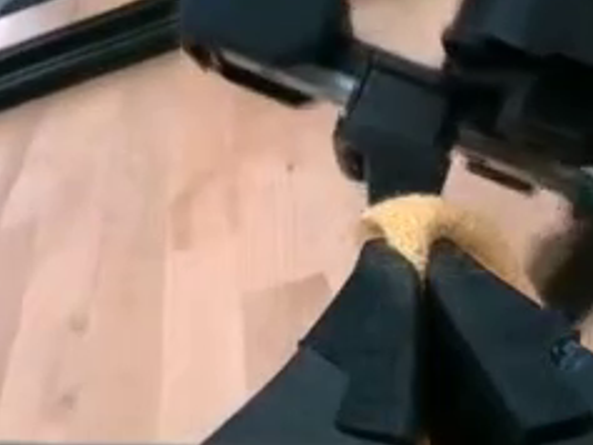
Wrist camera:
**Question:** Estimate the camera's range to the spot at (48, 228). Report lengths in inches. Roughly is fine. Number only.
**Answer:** 22

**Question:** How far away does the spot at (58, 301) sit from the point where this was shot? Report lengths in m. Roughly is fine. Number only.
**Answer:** 0.50

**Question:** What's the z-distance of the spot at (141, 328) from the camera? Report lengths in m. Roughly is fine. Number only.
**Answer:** 0.46

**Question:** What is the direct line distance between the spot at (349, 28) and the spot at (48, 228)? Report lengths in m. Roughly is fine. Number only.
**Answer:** 0.40

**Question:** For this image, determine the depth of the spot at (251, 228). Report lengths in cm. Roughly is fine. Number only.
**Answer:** 48

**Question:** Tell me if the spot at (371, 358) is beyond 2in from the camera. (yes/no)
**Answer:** yes

